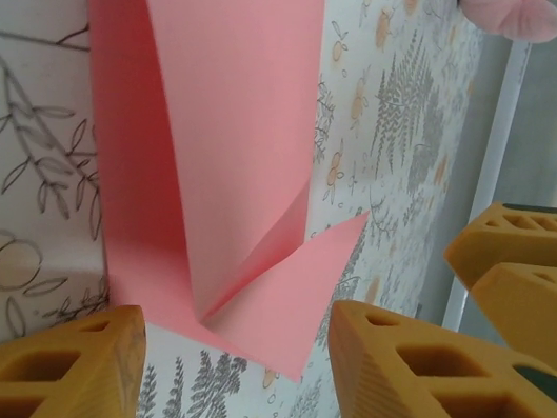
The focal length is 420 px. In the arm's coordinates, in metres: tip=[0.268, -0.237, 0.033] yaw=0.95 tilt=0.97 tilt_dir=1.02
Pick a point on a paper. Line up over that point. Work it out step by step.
Paper: pixel (212, 126)
Spot straight below the gripper: (161, 287)
Error right in the picture ≈ 0.020 m
Error up in the picture ≈ 0.038 m
Picture right, in the arm's axes = (cos(yaw), sin(yaw)) = (cos(0.95), sin(0.95)) = (0.582, 0.813)
Picture up, in the arm's axes = (-sin(yaw), cos(yaw)) = (-0.813, 0.582)
Move = error right × picture right + error up × picture up = 0.020 × (0.582, 0.813) + 0.038 × (-0.813, 0.582) = (-0.019, 0.038) m
Goal = tip + move = (0.268, -0.237) + (-0.019, 0.038) = (0.249, -0.199) m
Length of the move = √((-0.019)² + 0.038²) = 0.042 m
Lined up before moving (within 0.02 m)? 0.042 ≥ 0.02, so no
